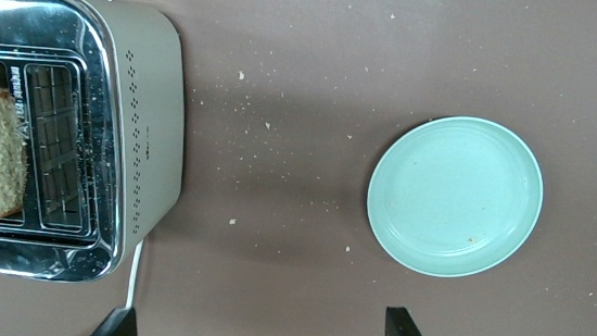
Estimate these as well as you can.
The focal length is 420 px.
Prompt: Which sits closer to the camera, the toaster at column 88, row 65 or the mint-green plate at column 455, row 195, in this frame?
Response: the toaster

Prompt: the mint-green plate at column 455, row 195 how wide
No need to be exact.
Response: 20 cm

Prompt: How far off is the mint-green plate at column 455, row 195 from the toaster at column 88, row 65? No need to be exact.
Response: 41 cm

